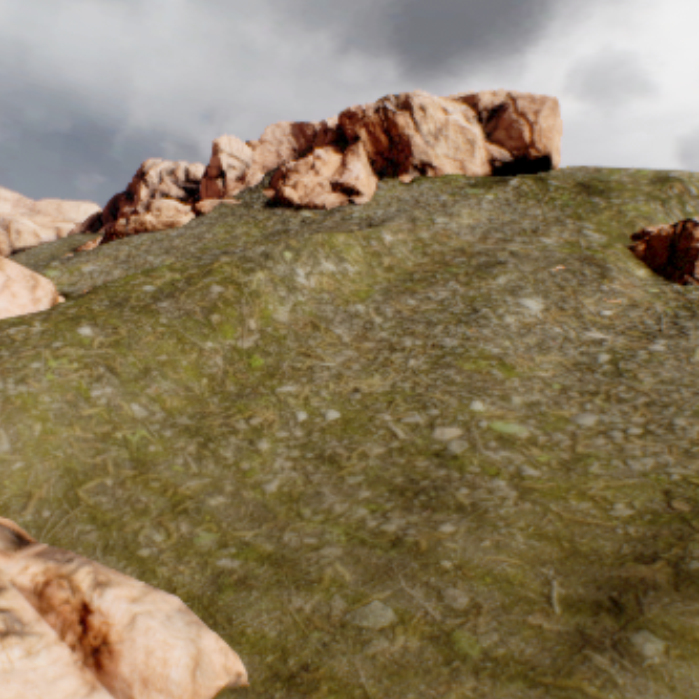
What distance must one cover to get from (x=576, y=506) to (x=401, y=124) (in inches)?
2533

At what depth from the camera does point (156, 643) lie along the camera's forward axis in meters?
15.9

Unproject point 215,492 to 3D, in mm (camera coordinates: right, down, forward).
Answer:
(-5478, 5696, 26424)

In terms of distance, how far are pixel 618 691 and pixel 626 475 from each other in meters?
12.1

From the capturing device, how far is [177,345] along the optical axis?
3683 cm

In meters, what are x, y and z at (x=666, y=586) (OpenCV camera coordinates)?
(8.37, 6.39, 19.64)

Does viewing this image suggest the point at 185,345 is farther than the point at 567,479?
Yes

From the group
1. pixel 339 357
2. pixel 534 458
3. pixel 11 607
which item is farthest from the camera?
pixel 339 357

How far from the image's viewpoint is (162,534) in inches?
922

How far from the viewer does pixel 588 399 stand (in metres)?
34.2

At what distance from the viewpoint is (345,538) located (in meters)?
23.4

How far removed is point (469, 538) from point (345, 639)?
6.45 m

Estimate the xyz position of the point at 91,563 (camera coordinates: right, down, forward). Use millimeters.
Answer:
(-7188, 5922, 17851)

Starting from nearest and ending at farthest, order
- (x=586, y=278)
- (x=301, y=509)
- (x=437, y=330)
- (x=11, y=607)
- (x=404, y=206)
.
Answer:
1. (x=11, y=607)
2. (x=301, y=509)
3. (x=437, y=330)
4. (x=586, y=278)
5. (x=404, y=206)

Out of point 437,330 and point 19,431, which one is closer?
point 19,431

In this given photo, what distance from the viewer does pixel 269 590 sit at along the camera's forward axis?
20431mm

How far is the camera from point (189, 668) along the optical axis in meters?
15.9

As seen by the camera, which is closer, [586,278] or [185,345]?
[185,345]

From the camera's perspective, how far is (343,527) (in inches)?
950

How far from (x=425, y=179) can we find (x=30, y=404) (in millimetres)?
59971

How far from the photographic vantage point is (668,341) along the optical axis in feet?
135

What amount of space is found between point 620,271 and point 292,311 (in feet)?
85.7

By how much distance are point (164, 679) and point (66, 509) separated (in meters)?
10.7
